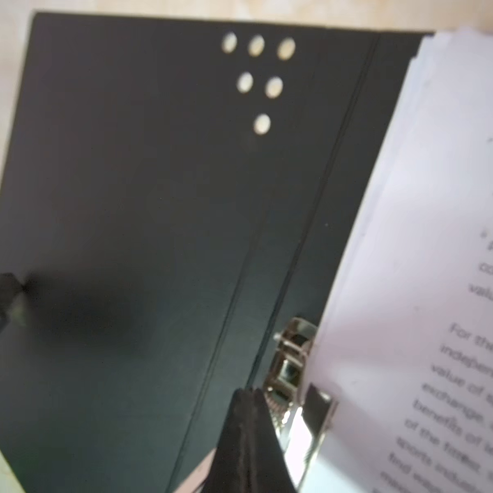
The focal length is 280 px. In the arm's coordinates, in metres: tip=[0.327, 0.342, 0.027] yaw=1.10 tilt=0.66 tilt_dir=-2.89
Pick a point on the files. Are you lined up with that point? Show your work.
Files: pixel (486, 273)
Where the gripper would land, going straight down: (264, 382)
Gap right in the image ≈ 0.070 m
Gap up in the image ≈ 0.043 m
Image right, in the arm's axes = (cos(yaw), sin(yaw)) = (cos(1.10), sin(1.10)) = (0.454, 0.891)
Image up, in the arm's axes = (-sin(yaw), cos(yaw)) = (-0.891, 0.454)
Move = gap right · image right + gap up · image up = 0.070 · (0.454, 0.891) + 0.043 · (-0.891, 0.454) = (-0.007, 0.082) m
New position = tip + move = (0.327, 0.342) + (-0.007, 0.082) = (0.320, 0.424) m
Distance to move = √((-0.007)² + 0.082²) = 0.082 m
Lined up (within 0.02 m)? 0.082 ≥ 0.02, so no
